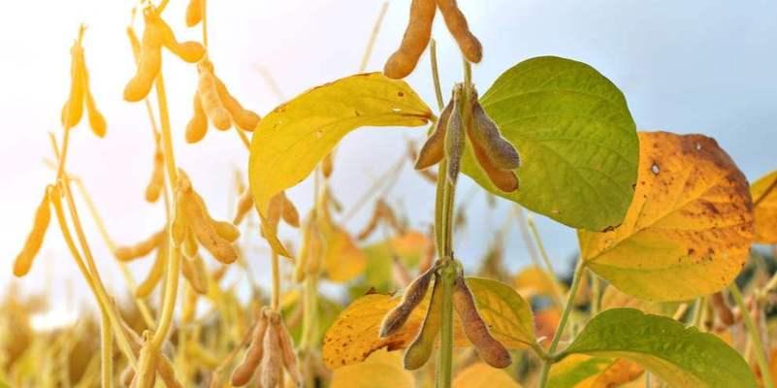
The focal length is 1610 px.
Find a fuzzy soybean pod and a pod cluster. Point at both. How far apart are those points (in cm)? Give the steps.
Fuzzy soybean pod: at (477, 327), depth ≈ 69.5 cm
Pod cluster: at (435, 322), depth ≈ 69.5 cm
Difference across the image ≈ 1.9 cm
Depth difference = 69.5 - 69.5 = 0.0 cm
Total distance = sqrt(difference across the image^2 + depth difference^2) = sqrt(1.9^2 + 0.0^2) = 1.9 cm
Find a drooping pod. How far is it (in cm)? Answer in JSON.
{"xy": [426, 332], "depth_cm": 69.3}
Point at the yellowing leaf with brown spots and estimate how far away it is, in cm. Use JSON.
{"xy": [376, 307], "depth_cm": 85.3}
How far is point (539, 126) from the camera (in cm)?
78.3
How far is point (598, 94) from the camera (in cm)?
77.2
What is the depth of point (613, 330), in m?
0.84
